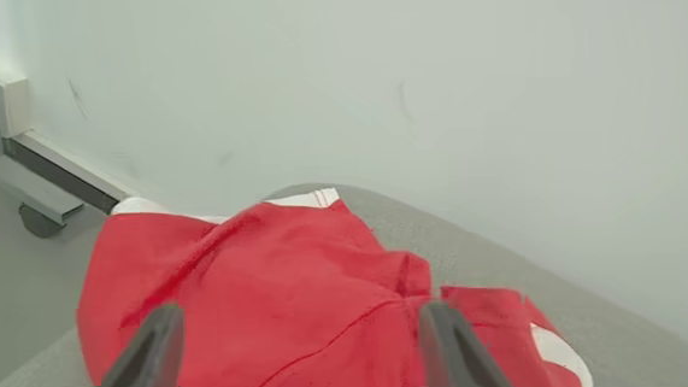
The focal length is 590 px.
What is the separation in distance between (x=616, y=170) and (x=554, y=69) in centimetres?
10.7

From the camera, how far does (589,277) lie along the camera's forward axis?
0.59 meters

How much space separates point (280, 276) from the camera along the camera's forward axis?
32.6cm

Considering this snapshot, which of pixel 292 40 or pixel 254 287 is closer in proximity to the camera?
pixel 254 287

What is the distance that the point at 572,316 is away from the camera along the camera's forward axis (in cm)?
43.1

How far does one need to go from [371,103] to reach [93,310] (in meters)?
0.41

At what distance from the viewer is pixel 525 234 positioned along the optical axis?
0.61 meters

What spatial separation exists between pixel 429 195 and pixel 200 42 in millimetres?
315

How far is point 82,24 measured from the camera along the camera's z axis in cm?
75.9

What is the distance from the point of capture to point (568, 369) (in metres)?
0.31

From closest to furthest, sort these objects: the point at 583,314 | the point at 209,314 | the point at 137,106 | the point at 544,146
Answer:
the point at 209,314
the point at 583,314
the point at 544,146
the point at 137,106

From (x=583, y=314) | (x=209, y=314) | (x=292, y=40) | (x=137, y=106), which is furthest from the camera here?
(x=137, y=106)

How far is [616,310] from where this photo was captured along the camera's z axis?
46.3 centimetres

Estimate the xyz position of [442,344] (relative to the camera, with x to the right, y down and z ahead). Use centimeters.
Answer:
(1.7, 2.5, 9.6)

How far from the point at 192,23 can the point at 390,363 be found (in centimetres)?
53.9

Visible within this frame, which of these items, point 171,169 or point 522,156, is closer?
point 522,156

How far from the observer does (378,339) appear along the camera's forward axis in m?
0.28

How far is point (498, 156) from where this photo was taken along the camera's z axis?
0.60 metres

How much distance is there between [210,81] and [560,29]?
0.38m

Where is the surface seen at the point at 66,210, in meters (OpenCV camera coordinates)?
(-0.402, 0.022, 0.822)

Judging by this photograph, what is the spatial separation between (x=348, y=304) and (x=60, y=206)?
2.185ft

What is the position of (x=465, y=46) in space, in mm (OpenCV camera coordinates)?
(112, -133, 582)

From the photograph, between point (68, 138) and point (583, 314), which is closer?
point (583, 314)
